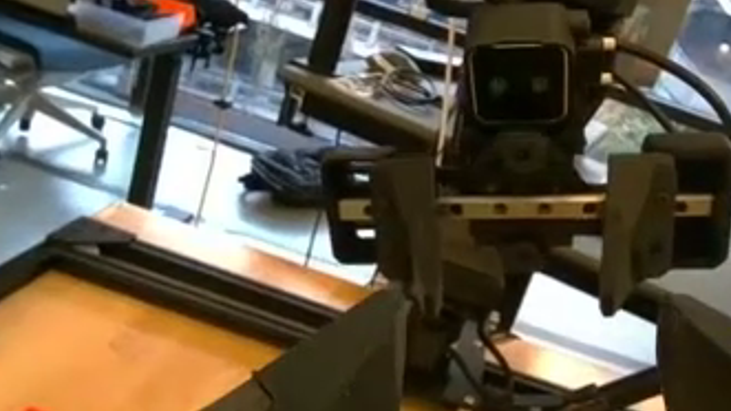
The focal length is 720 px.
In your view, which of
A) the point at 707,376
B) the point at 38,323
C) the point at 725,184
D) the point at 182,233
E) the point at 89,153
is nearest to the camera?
the point at 707,376

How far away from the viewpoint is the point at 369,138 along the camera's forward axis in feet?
3.737

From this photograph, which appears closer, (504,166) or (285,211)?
(504,166)

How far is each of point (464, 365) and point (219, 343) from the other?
234 mm

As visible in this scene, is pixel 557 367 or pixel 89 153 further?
pixel 89 153

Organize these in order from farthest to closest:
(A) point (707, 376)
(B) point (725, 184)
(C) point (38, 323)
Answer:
1. (C) point (38, 323)
2. (B) point (725, 184)
3. (A) point (707, 376)

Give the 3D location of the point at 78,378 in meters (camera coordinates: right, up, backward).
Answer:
(-0.225, -0.138, -0.605)

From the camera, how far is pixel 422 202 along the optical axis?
12.81 inches

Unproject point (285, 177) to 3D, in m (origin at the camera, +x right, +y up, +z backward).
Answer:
(-0.329, 0.119, -3.164)

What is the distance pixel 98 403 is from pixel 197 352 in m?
0.108

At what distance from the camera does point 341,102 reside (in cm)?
114.2

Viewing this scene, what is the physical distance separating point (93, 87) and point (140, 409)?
10.820 feet

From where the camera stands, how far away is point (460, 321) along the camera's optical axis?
0.692 metres

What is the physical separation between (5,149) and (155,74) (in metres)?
1.086

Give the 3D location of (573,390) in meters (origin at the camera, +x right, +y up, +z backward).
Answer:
(0.219, -0.194, -0.728)

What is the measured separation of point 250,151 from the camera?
11.613ft

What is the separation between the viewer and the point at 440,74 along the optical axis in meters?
1.334

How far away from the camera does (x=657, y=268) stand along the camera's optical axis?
0.299 m

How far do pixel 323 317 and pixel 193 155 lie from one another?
272.0 centimetres

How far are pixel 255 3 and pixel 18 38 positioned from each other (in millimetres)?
1032

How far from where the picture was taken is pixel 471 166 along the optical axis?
0.340m

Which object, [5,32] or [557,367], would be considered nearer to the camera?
[557,367]

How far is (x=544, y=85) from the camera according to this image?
316 millimetres
